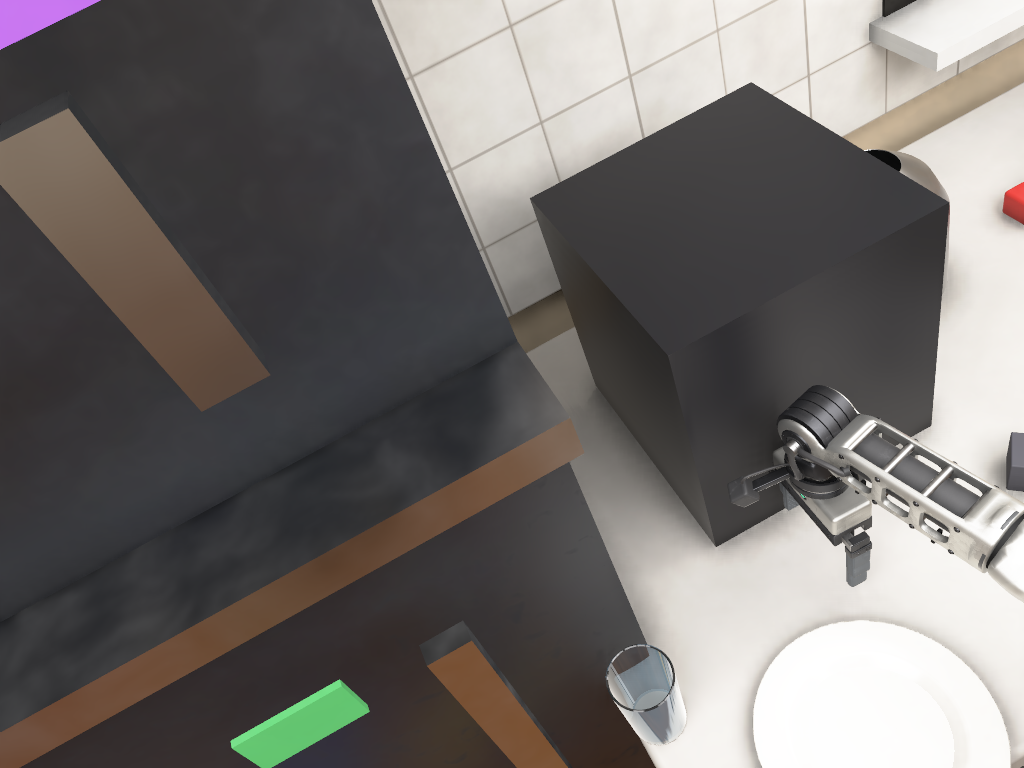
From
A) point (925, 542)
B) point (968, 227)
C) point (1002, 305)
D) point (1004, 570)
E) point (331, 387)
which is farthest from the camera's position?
point (968, 227)

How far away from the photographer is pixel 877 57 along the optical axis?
1.42 metres

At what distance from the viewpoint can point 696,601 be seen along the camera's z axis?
40.74 inches

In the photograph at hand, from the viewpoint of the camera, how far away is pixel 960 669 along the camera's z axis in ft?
2.89

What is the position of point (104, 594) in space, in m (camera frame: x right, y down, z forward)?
(-0.280, 0.145, 0.588)

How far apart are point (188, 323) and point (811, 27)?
1228 millimetres

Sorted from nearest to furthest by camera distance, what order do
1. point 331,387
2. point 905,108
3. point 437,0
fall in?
1. point 331,387
2. point 437,0
3. point 905,108

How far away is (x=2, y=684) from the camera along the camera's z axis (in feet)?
1.85

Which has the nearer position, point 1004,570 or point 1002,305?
point 1004,570

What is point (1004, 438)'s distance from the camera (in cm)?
105.3

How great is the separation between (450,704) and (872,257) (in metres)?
0.63

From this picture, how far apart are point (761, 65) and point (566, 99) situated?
33.7 centimetres

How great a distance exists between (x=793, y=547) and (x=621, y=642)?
0.25 meters

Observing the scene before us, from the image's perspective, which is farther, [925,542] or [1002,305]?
[1002,305]

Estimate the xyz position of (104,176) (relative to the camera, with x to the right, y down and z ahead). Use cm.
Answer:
(-16.9, -8.6, 35.5)

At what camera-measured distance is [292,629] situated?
0.73 m

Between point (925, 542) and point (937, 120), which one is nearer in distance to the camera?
point (925, 542)

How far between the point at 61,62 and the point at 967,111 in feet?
5.45

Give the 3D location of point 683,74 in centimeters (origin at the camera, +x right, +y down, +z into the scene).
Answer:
(25.9, -46.8, 129.2)

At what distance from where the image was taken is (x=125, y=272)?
1.259 ft

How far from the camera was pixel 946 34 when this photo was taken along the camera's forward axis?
128.6 centimetres

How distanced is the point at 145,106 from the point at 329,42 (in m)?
0.10

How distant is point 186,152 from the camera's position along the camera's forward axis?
0.46m
